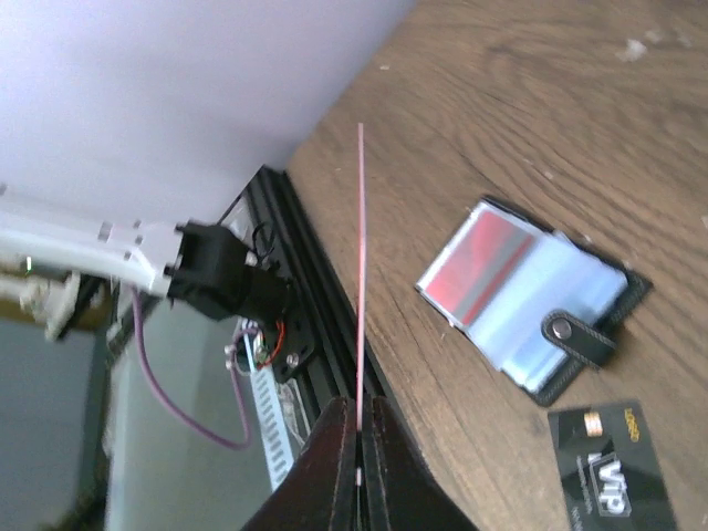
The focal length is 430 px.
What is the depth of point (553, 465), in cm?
26.8
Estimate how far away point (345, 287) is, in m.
0.471
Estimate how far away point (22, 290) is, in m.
1.221
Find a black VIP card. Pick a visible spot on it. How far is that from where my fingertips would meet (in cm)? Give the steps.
Where the fingertips would meet: at (359, 421), depth ≈ 9.5 cm
Black VIP card: at (608, 465), depth ≈ 24.8 cm
Ahead = object depth − fingertip depth = 24.8 − 9.5 = 15.3 cm
Right of the fingertips ≈ 14.8 cm
Down from the fingertips ≈ 8.2 cm
Distance = √(ahead² + right² + down²) = √(15.3² + 14.8² + 8.2²) = 22.8 cm
